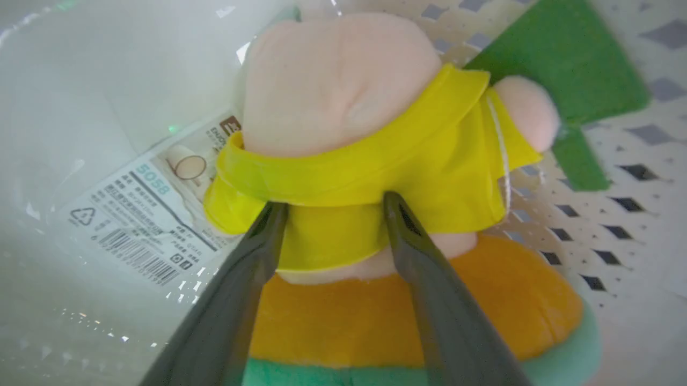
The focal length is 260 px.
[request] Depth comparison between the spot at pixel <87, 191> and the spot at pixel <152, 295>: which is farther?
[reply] the spot at pixel <152, 295>
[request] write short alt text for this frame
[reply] Gripper fingers reaching a soft toy in a yellow top.
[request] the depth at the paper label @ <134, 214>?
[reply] 0.121 m
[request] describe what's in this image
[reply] A gripper's two dark fingers are at a pink plush toy in a yellow top, which sits on an orange and green soft item beside a clear plastic container with a printed label and a white perforated surface.
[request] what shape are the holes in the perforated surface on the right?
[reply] The holes are diamond-shaped.
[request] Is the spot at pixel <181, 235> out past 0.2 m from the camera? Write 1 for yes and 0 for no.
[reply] 0
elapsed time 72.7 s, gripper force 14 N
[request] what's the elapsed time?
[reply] 72.7 s
